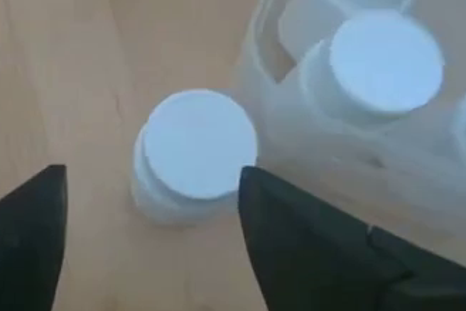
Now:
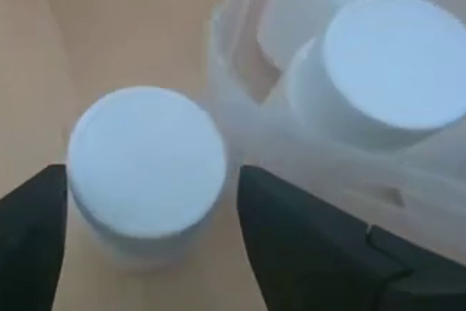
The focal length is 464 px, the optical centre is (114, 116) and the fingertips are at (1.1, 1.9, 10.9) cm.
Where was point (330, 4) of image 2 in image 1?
[338, 14]
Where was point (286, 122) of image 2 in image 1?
[297, 101]
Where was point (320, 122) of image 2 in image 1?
[323, 104]
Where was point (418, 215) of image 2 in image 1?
[395, 178]
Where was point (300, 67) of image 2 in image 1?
[311, 62]
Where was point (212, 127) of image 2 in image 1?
[246, 118]
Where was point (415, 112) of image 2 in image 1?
[392, 100]
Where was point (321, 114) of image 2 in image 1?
[324, 98]
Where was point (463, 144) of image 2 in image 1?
[430, 126]
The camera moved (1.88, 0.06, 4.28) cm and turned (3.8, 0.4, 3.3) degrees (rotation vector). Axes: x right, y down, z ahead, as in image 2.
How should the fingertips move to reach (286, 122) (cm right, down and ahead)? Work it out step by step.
Same point in image 1: (297, 101)
Lens distortion: small
With the camera's turn undone = (297, 101) rotated by (-3.8, -0.4, -3.3) degrees = (293, 121)
Disparity in x = 293 - 286 = 7 px, too small to triangulate
Depth ≈ 13.0 cm
Right of the camera = (x - centre x) * depth / focal length = (286 - 114) * 13.0 / 464 = 4.8 cm
Down from the camera = (y - centre y) * depth / focal length = (122 - 116) * 13.0 / 464 = 0.2 cm
From the fingertips = (right, down, depth) - fingertips = (4.8, 0.2, 13.0) - (1.1, 1.9, 10.9) = (3.7, -1.7, 2.1) cm
Between the fingers? no
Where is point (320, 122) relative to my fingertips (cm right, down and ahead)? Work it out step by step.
Same point in image 1: (323, 104)
Lens distortion: small
With the camera's turn undone = (323, 104) rotated by (-3.8, -0.4, -3.3) degrees = (319, 123)
Disparity in x = 319 - 320 = -1 px, too small to triangulate
Depth ≈ 11.7 cm
Right of the camera = (x - centre x) * depth / focal length = (320 - 114) * 11.7 / 464 = 5.2 cm
Down from the camera = (y - centre y) * depth / focal length = (122 - 116) * 11.7 / 464 = 0.2 cm
From the fingertips = (right, down, depth) - fingertips = (5.2, 0.2, 11.7) - (1.1, 1.9, 10.9) = (4.1, -1.7, 0.8) cm
Between the fingers? maybe
